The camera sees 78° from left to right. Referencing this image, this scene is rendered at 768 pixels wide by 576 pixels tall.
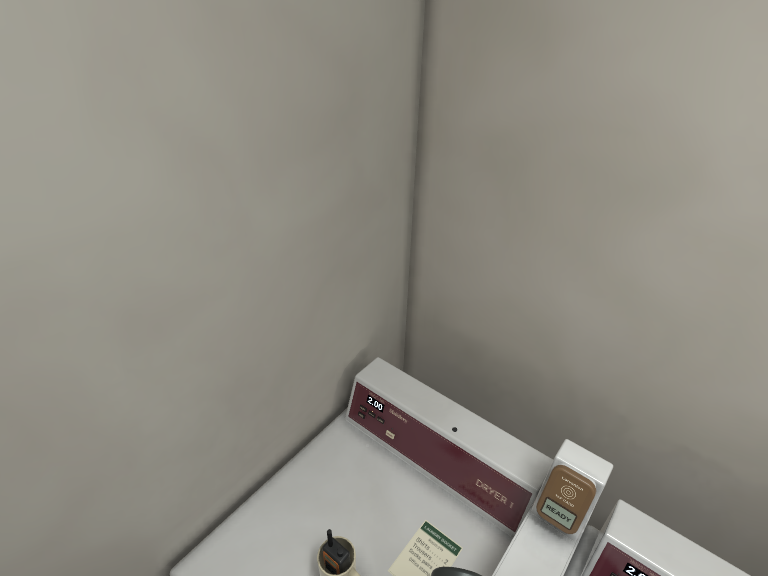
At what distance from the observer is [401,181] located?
3.937 feet

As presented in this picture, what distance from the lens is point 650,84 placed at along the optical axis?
2.693ft

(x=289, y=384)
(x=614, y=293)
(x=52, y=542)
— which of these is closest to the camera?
(x=52, y=542)

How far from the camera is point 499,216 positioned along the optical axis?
1.13 metres

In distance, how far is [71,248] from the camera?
63.5cm

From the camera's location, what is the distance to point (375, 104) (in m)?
1.01

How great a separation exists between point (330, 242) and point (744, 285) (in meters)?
0.81

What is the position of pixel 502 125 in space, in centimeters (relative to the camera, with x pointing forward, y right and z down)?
(102.4, 25.6, -35.1)

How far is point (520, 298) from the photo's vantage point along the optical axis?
1.21 m

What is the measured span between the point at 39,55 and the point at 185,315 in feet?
1.41

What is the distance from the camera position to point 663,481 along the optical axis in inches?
46.81

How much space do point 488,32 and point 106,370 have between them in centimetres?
93.6

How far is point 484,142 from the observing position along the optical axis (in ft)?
3.51

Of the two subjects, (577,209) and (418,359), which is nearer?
(577,209)

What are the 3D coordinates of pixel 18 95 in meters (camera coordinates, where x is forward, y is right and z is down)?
(0.528, -0.407, -0.214)

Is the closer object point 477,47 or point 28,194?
point 28,194

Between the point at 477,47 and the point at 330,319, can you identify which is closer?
the point at 477,47

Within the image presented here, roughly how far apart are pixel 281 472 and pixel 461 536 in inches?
18.77

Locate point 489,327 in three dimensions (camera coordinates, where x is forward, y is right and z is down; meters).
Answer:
(1.320, 0.294, 0.110)

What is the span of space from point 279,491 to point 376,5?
1117mm

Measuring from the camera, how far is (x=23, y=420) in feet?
2.21

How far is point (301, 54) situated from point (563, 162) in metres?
0.56

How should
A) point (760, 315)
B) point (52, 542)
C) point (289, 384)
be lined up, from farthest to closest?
point (289, 384) → point (760, 315) → point (52, 542)
